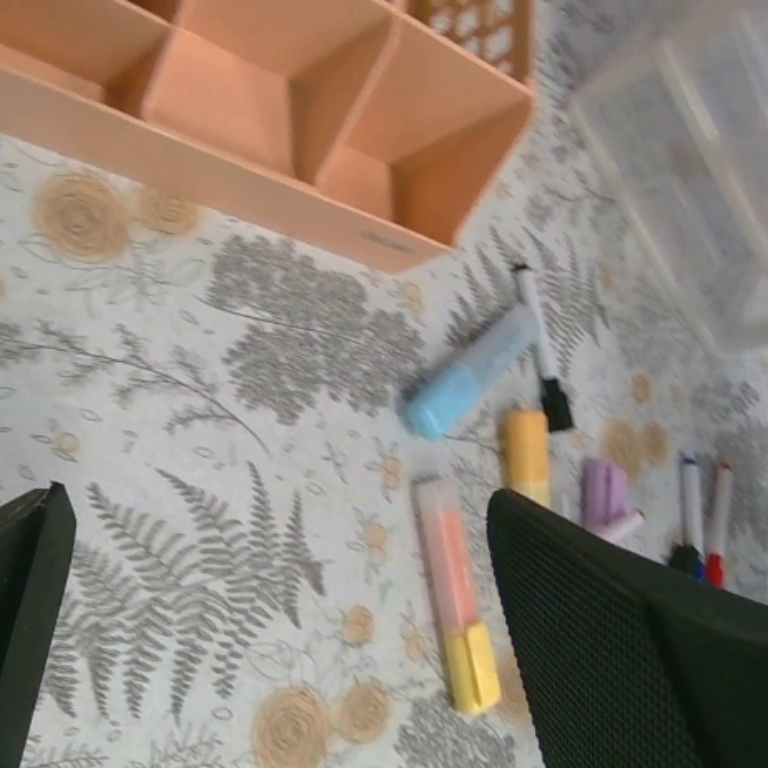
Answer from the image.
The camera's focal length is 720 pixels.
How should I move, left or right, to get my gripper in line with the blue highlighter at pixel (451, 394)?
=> right
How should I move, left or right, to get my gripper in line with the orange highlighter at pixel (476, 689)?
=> right
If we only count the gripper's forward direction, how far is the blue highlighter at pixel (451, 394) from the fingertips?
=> around 15.9 cm
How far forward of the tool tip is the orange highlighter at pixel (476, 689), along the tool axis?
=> around 3.8 cm
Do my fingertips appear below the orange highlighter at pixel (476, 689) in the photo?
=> no
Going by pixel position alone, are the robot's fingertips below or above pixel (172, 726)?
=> above
